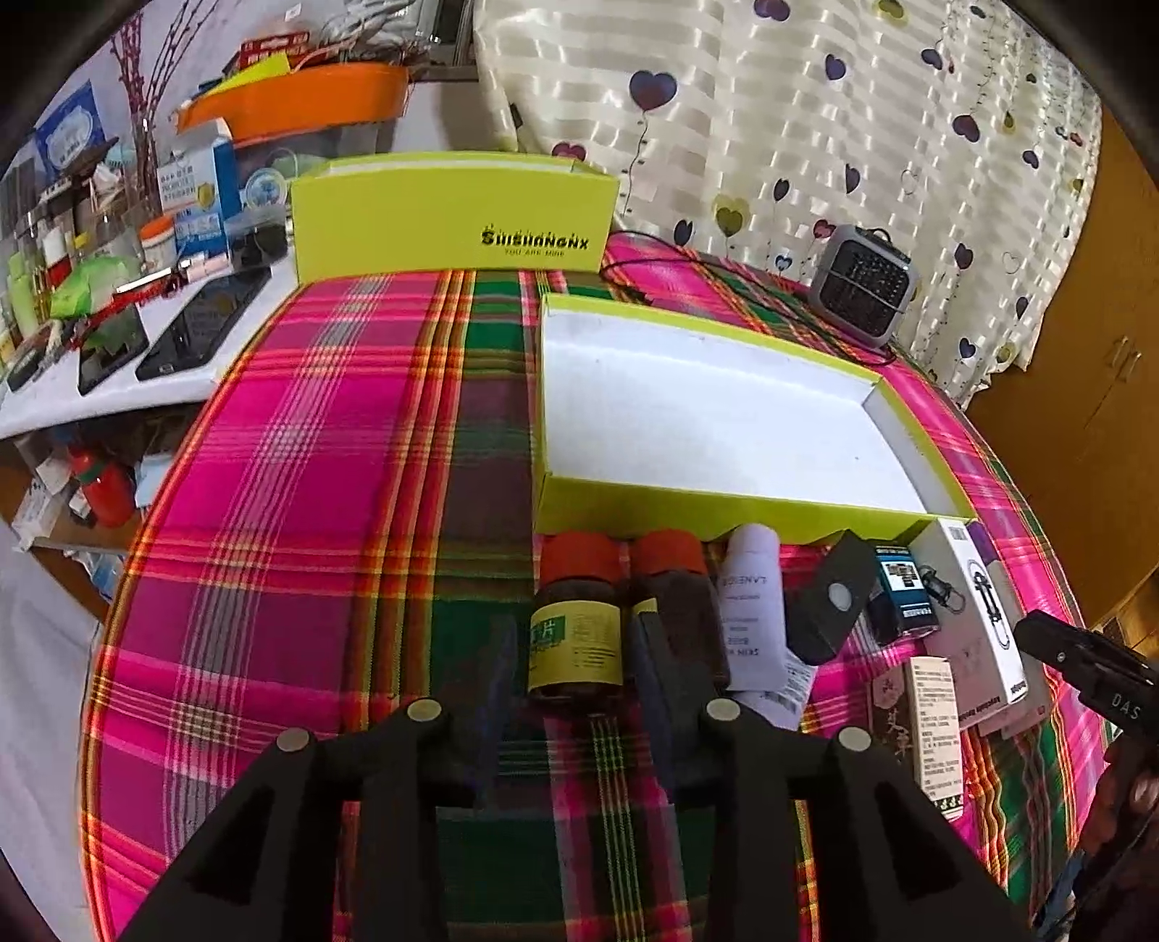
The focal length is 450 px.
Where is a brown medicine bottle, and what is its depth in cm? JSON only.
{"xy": [573, 652], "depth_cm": 11.2}
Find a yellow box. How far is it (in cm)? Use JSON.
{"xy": [371, 214], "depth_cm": 26.8}
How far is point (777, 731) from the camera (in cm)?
7.0
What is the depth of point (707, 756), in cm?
7.0
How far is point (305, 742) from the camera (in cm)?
6.2
